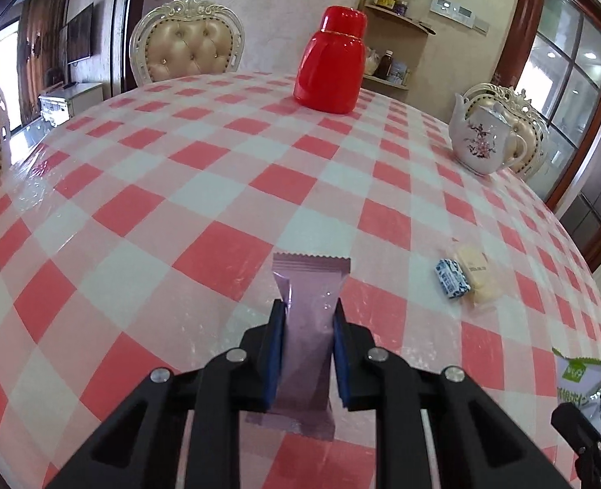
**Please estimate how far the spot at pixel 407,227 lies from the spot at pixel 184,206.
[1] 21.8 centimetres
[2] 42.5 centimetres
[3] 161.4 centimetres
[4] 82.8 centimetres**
1

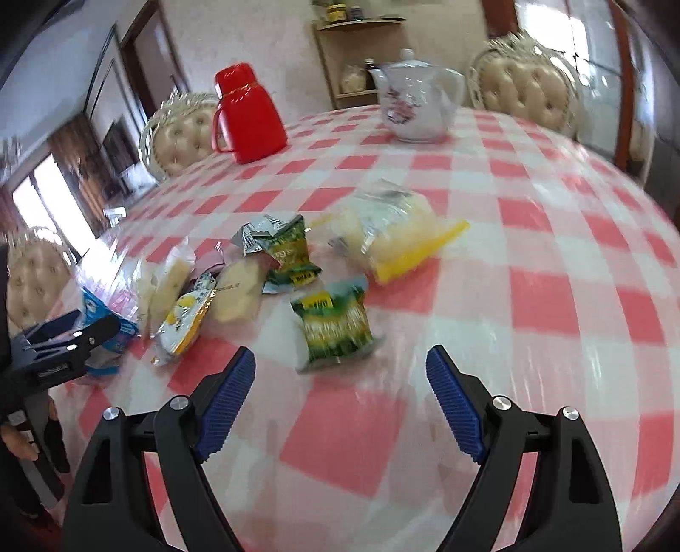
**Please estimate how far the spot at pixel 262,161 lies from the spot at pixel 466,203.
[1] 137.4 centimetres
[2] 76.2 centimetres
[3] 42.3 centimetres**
3

